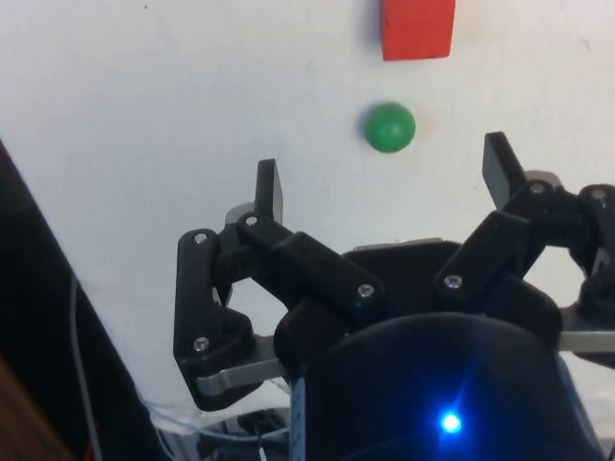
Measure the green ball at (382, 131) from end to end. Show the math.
Actual size ≈ 4.4 cm
Opposite edges: (369, 144), (406, 108)
Apparent size = √((406 - 369)² + (144 - 108)²) = 52 px
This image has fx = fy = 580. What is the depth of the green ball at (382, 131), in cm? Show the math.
Depth = focal length · actual size / apparent size = 580 · 4.4 / 52 = 49.1 cm
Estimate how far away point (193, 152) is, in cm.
56.6
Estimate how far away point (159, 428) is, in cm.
91.8
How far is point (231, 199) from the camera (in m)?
0.603
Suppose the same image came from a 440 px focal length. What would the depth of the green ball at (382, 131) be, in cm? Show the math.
Depth = focal length · actual size / apparent size = 440 · 4.4 / 52 = 37.2 cm
